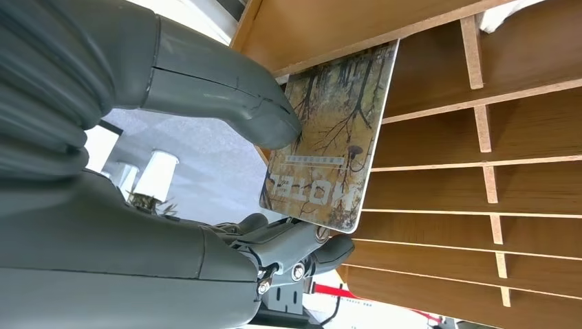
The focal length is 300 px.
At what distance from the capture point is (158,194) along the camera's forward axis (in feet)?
8.234

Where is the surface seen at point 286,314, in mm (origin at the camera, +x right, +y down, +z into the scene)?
(-17, 571, 1116)

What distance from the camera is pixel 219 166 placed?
261.5 centimetres

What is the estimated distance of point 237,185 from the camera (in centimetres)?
297.9

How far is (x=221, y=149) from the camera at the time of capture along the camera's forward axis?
227.4 cm

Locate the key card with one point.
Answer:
(329, 143)

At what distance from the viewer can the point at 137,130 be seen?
2.318m

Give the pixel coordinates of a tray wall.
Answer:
(426,110)

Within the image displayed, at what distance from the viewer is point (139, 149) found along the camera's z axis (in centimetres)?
270.5

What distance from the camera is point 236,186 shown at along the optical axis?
118.49 inches

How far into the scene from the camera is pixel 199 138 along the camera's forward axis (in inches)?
85.81

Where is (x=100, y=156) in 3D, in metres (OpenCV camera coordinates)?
(-1.501, -0.065, 2.312)
